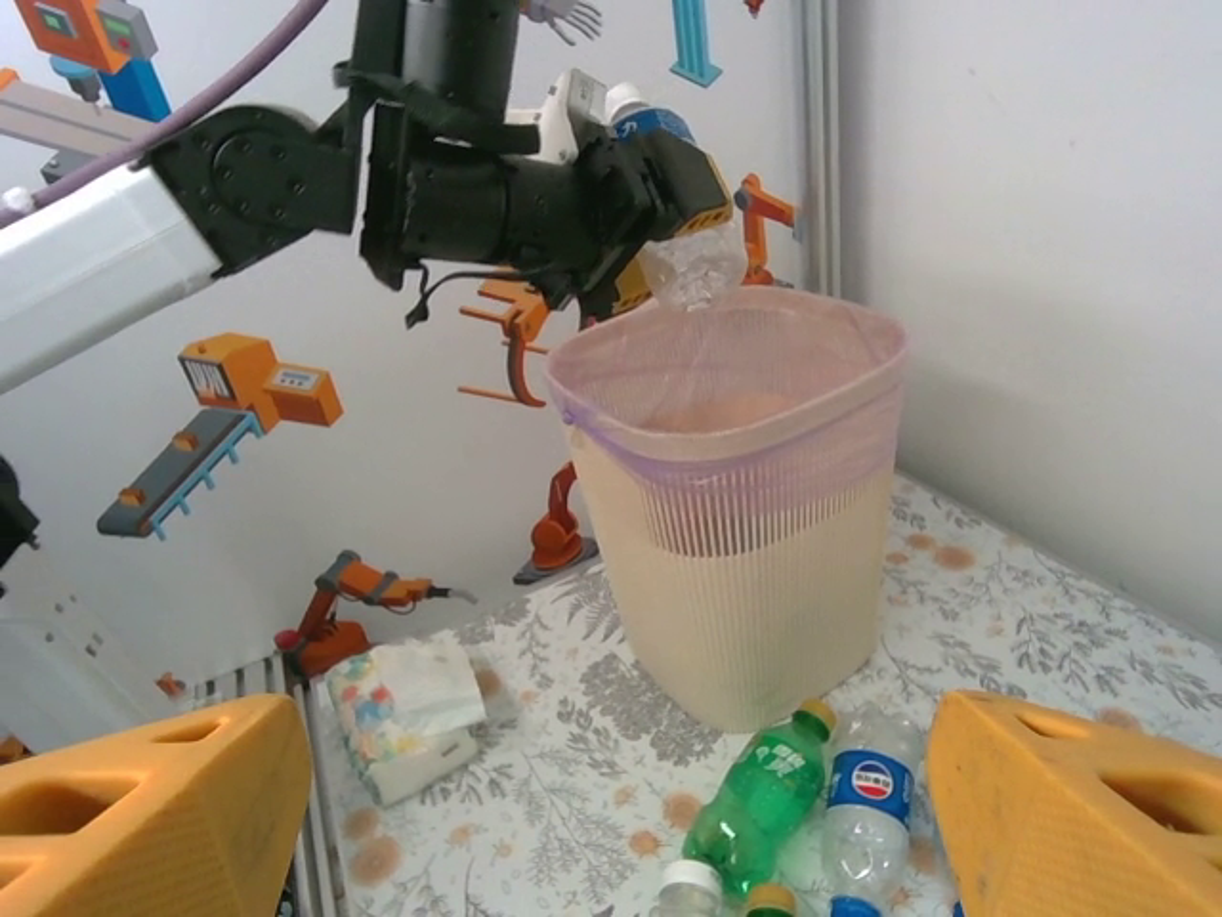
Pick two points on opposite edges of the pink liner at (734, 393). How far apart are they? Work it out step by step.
Real size ≈ 26.9 cm
Edges: (549, 368), (897, 416)
Size in the image = sqrt((897 - 549)^2 + (416 - 368)^2) = 351 px
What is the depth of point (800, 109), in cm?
83.7
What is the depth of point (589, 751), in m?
0.642
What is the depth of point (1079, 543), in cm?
77.2
